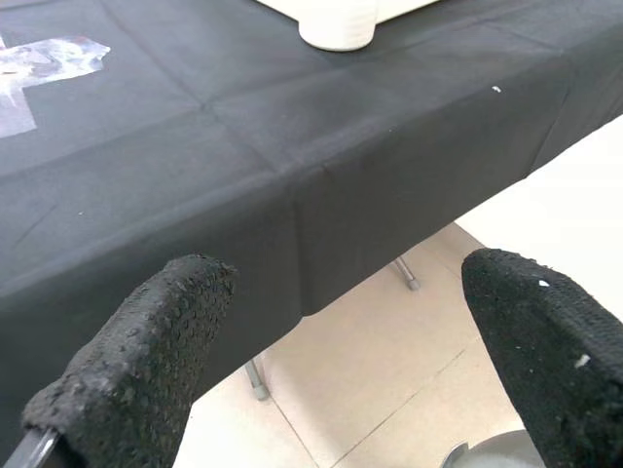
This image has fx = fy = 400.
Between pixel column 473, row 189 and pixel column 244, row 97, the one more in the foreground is pixel column 244, row 97.
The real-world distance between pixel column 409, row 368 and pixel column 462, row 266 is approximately 90 cm.
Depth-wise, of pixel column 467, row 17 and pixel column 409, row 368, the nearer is pixel column 467, row 17.
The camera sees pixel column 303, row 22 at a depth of 31 cm.
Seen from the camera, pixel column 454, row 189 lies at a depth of 31 cm.
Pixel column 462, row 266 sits 10 cm from the camera.
